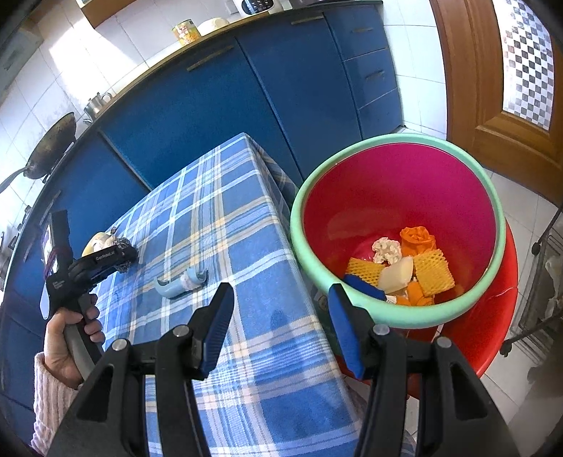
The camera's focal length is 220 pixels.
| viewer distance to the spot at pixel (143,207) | 40.8 centimeters. |
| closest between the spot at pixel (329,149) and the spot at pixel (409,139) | The spot at pixel (409,139). |
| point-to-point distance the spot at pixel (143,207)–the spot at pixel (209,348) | 43.9 centimeters. |
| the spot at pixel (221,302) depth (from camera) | 9.9 centimeters. |
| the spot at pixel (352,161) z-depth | 28.7 centimeters. |
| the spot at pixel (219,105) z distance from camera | 56.3 centimeters. |
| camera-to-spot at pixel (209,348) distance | 7.3 centimeters. |
